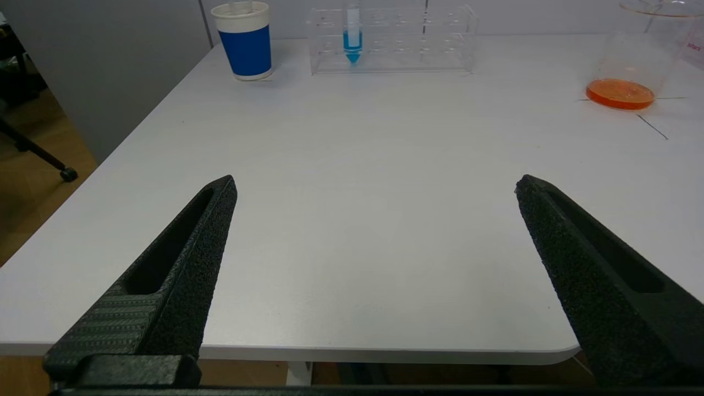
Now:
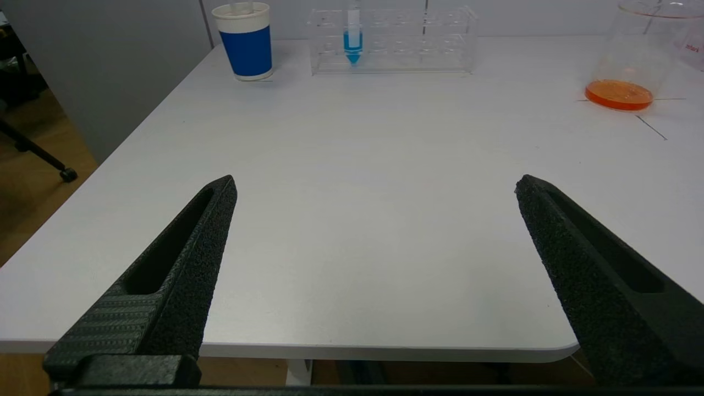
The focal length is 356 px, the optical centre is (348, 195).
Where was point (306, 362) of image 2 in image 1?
[306, 363]
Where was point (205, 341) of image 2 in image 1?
[205, 342]
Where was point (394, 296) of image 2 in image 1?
[393, 297]
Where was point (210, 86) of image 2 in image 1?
[210, 86]
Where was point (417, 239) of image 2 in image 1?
[417, 240]
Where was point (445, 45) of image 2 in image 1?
[445, 44]
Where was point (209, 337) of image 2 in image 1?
[209, 339]
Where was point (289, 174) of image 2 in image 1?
[288, 174]
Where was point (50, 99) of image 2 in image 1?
[50, 99]
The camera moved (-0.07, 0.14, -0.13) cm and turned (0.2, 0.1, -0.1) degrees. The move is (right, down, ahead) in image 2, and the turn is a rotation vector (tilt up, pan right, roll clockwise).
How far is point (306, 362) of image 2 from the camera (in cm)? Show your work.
Same point in image 1: (306, 363)
Lens distortion: small
With the camera's turn undone = (306, 363) rotated by (-0.2, -0.1, 0.1) degrees = (305, 364)
Parallax in y = 364 − 362 = 2 px, too small to triangulate
Depth ≈ 24.1 cm
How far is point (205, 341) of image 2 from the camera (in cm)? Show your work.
Same point in image 1: (205, 342)
Lens distortion: small
With the camera's turn undone = (205, 342) rotated by (-0.2, -0.1, 0.1) degrees = (204, 343)
Parallax in y = 343 − 341 = 2 px, too small to triangulate
Depth ≈ 22.2 cm
